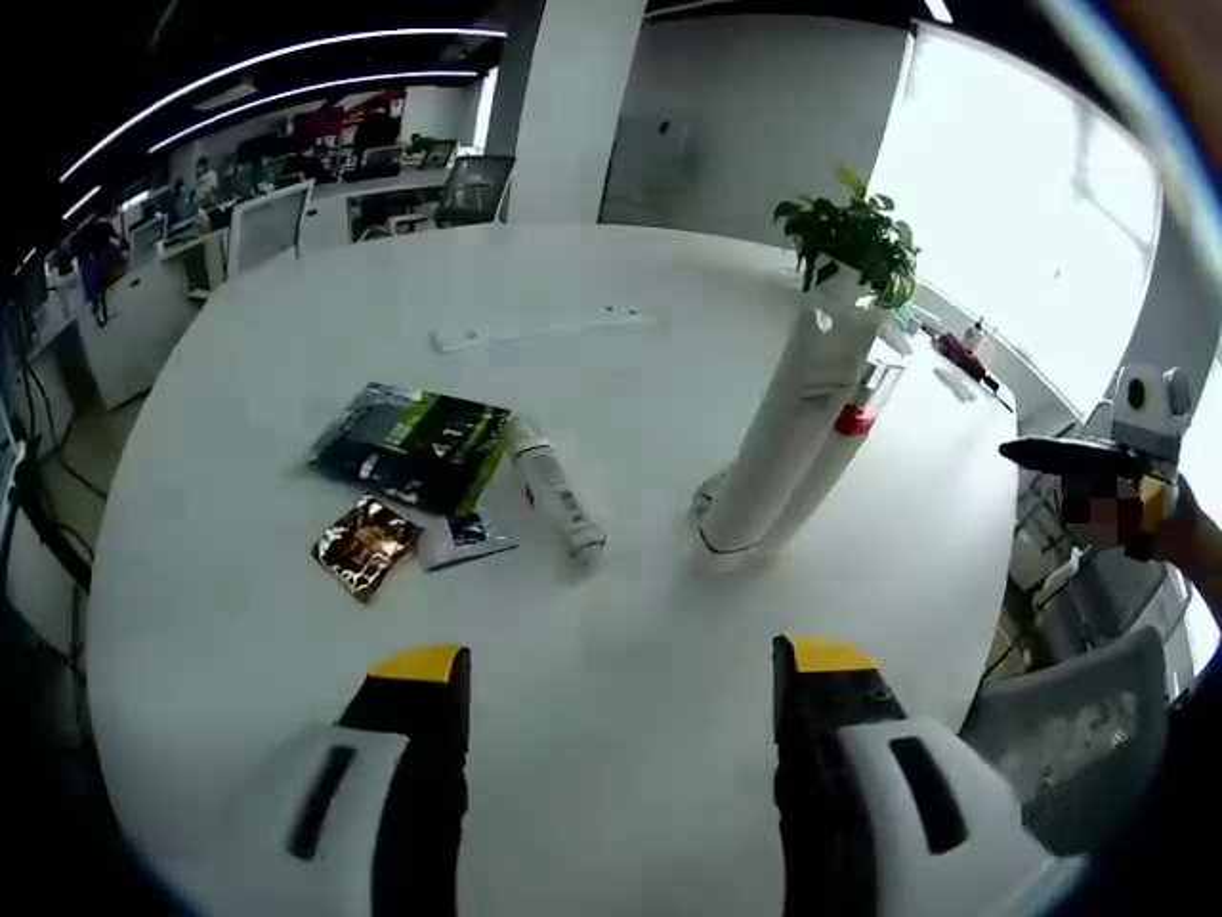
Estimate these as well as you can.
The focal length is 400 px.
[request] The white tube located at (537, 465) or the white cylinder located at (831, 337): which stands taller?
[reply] the white cylinder
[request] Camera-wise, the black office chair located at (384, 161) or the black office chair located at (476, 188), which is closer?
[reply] the black office chair located at (476, 188)
